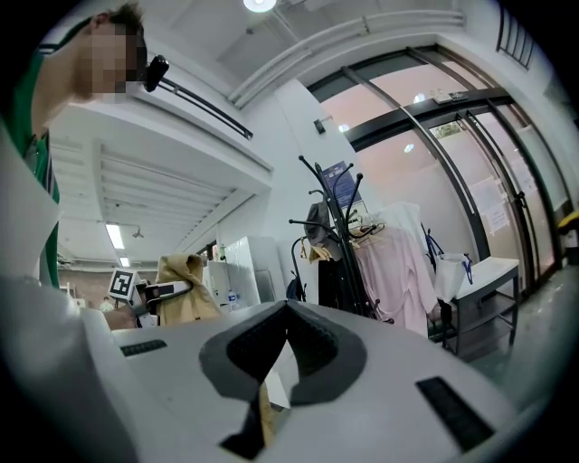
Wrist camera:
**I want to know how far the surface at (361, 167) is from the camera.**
approx. 1118 millimetres

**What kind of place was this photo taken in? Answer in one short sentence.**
It is an indoor room with white walls and large glass doors.

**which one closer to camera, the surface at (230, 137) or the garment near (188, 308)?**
the garment near (188, 308)

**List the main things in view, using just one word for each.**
Person, rack, clothes, doors, bench, bottle, lights, table

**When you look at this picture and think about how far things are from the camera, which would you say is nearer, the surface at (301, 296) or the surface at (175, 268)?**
the surface at (175, 268)

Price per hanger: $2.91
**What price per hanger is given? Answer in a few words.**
$2.91 per hanger

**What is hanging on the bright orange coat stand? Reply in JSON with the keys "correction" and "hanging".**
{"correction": "The coat stand is black, not bright orange.", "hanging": "clothes"}

